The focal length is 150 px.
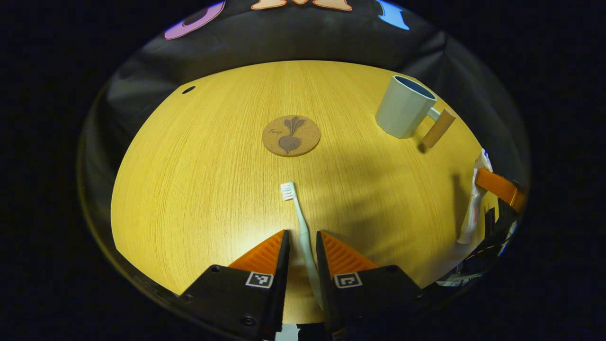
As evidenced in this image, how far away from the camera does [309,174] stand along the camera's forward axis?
18.2 centimetres

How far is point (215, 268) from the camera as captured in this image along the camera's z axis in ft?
0.215

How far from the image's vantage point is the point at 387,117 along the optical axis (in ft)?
0.643

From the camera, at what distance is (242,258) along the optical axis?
0.087 metres

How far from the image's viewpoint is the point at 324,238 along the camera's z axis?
122 mm

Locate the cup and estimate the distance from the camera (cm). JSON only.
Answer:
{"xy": [404, 107], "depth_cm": 15.6}

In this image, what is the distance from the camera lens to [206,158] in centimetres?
19.2

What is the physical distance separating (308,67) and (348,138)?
1.160 feet

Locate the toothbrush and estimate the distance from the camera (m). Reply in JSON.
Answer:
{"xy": [304, 231], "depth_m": 0.142}

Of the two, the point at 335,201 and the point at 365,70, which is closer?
the point at 335,201

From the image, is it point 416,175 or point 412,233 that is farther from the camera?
point 416,175

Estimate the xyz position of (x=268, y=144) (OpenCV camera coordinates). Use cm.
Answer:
(-4.7, -4.7, 20.1)

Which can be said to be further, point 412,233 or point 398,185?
point 398,185

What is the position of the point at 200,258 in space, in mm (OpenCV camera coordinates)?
(-123, 114, 124)

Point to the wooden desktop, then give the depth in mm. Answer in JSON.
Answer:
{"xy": [199, 189], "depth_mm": 168}

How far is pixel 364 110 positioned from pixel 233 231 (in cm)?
30.9

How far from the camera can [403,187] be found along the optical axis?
173mm

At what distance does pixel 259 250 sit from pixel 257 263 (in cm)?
1.7

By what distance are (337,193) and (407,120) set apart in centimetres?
16.2

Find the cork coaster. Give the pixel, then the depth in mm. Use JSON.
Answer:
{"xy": [290, 135], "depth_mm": 211}

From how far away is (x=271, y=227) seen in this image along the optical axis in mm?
150
